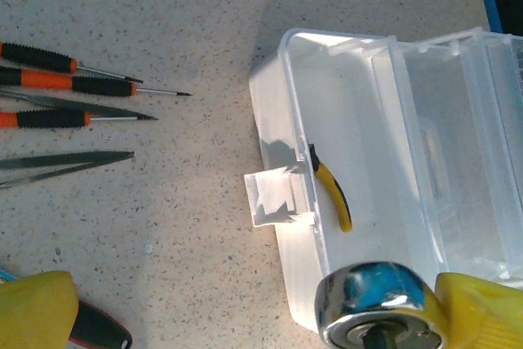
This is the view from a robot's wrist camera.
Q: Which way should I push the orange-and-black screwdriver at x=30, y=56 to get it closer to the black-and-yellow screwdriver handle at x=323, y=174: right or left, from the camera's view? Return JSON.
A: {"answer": "right"}
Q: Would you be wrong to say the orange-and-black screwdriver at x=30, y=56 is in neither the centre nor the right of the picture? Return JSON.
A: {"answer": "no"}
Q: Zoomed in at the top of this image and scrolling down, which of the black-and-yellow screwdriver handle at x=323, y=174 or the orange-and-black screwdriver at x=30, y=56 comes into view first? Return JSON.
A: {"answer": "the orange-and-black screwdriver"}
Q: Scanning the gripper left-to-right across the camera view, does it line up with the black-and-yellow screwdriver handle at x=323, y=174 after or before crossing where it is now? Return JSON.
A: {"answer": "after"}
